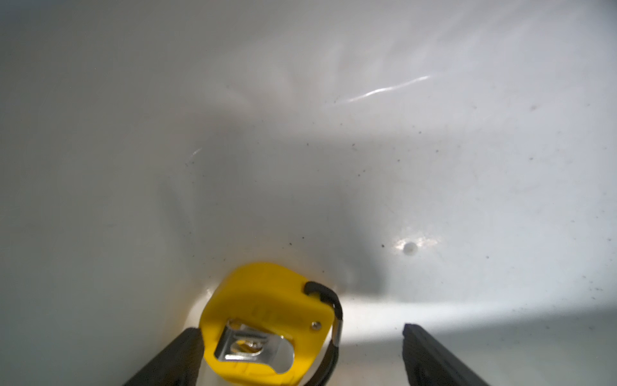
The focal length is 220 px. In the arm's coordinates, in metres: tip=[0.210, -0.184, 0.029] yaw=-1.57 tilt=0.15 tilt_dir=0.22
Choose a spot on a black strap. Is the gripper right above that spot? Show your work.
Black strap: at (326, 298)
Spot straight below the gripper: (301, 329)
Error right in the image ~ 0.011 m
Error up in the image ~ 0.008 m
Image right, in the arm's axes = (cos(yaw), sin(yaw)) = (cos(-1.57), sin(-1.57)) = (0.001, -1.000)
Image up, in the arm's axes = (-sin(yaw), cos(yaw)) = (1.000, 0.001)
Move = error right * image right + error up * image up = 0.011 * (0.001, -1.000) + 0.008 * (1.000, 0.001) = (0.008, -0.011) m
New position = tip + move = (0.210, -0.184) + (0.008, -0.011) = (0.218, -0.195) m
Length of the move = sqrt(0.008**2 + (-0.011)**2) = 0.014 m
Lined up (within 0.02 m)? 0.014 < 0.02, so yes
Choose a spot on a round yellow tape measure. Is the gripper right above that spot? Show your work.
Round yellow tape measure: at (271, 314)
Spot straight below the gripper: (301, 329)
Error right in the image ~ -0.013 m
Error up in the image ~ 0.009 m
Image right, in the arm's axes = (cos(yaw), sin(yaw)) = (cos(-1.57), sin(-1.57)) = (0.001, -1.000)
Image up, in the arm's axes = (-sin(yaw), cos(yaw)) = (1.000, 0.001)
Move = error right * image right + error up * image up = -0.013 * (0.001, -1.000) + 0.009 * (1.000, 0.001) = (0.009, 0.013) m
New position = tip + move = (0.210, -0.184) + (0.009, 0.013) = (0.219, -0.171) m
Length of the move = sqrt(0.009**2 + 0.013**2) = 0.016 m
Lined up (within 0.02 m)? 0.016 < 0.02, so yes
